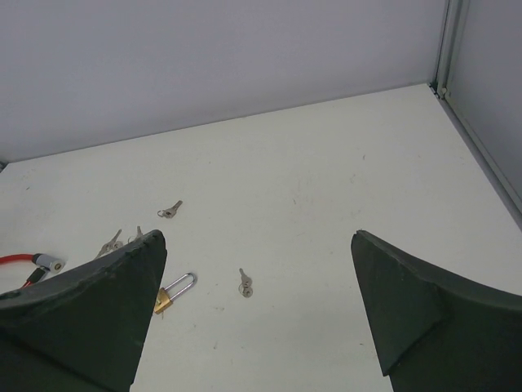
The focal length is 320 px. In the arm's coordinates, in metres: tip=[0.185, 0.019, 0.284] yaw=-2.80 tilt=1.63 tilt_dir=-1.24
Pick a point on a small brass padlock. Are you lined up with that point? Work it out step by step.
Small brass padlock: at (164, 300)
Spot straight below the gripper: (320, 380)
Error right in the image ≈ -0.206 m
Error up in the image ≈ 0.109 m
Image right, in the arm's axes = (cos(yaw), sin(yaw)) = (cos(-2.80), sin(-2.80)) = (-0.942, -0.335)
Image up, in the arm's axes = (-sin(yaw), cos(yaw)) = (0.335, -0.942)
Move = error right * image right + error up * image up = -0.206 * (-0.942, -0.335) + 0.109 * (0.335, -0.942) = (0.231, -0.034) m
Goal = tip + move = (0.185, 0.019) + (0.231, -0.034) = (0.416, -0.015) m
Distance to move = sqrt(0.231^2 + (-0.034)^2) = 0.233 m
Lined up (within 0.02 m)? 0.233 >= 0.02, so no
